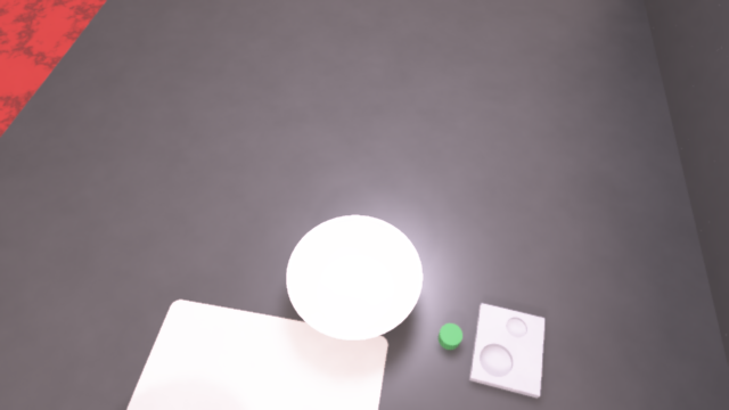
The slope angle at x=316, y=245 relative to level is 62 deg.
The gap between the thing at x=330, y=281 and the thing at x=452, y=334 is 45 mm.
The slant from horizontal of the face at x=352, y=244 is 58 deg.
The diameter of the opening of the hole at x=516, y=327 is 23 mm.
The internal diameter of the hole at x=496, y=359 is 35 mm.
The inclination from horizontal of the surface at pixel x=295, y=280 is 63 deg.
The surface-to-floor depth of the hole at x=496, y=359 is 8 mm.
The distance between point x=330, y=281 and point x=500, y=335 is 197 mm.
